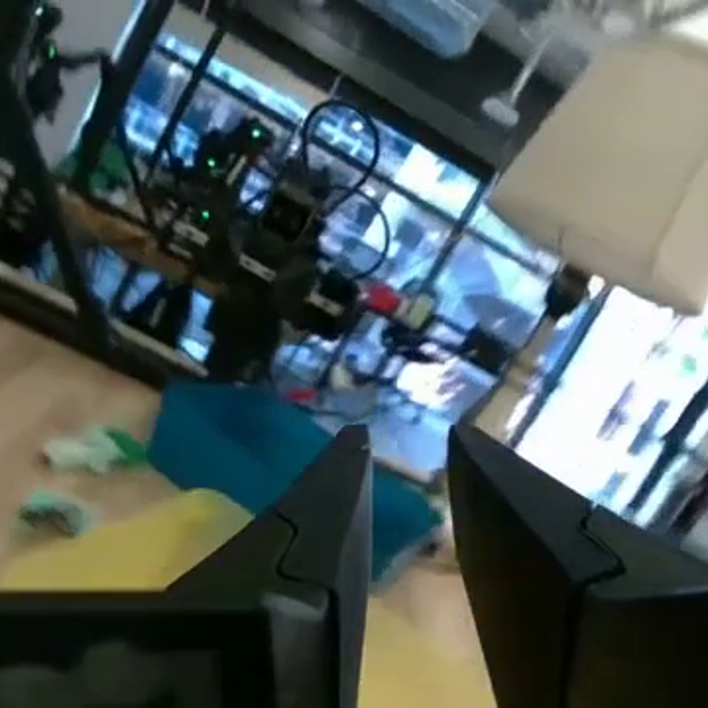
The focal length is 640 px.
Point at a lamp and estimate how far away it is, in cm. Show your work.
Position in the image: (630, 183)
Opposite edges: (588, 269), (700, 44)
Apparent span = sqrt((700 - 588)**2 + (269 - 44)**2) = 251 px
Physical span ~ 22.1 cm
Distance from the camera = focal length * physical span / apparent span = 640 * 22.1 / 251 = 56.4 cm
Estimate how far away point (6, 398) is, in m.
0.542
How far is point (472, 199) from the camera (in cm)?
439.7
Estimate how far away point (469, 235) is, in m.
4.443
